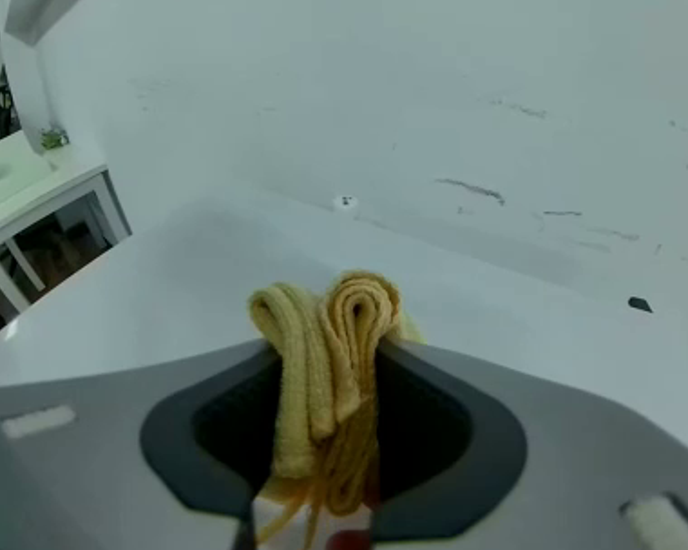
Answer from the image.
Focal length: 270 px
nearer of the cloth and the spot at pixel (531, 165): cloth
